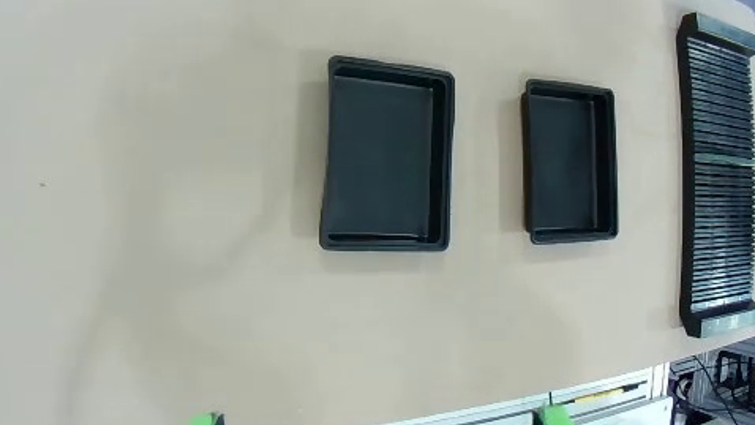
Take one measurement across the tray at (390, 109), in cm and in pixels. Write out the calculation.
Physical size ≈ 18.8 cm
Edges: (383, 250), (390, 65)
Size in pixels = √((390 - 383)² + (250 - 65)²) = 185 px
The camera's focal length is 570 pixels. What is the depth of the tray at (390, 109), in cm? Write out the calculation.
Depth = focal length · physical size / size in pixels = 570 · 18.8 / 185 = 57.9 cm
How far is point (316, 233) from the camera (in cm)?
57.3
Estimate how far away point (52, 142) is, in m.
0.472
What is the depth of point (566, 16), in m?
0.660
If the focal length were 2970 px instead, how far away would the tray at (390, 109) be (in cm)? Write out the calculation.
Depth = focal length · physical size / size in pixels = 2970 · 18.8 / 185 = 301.8 cm
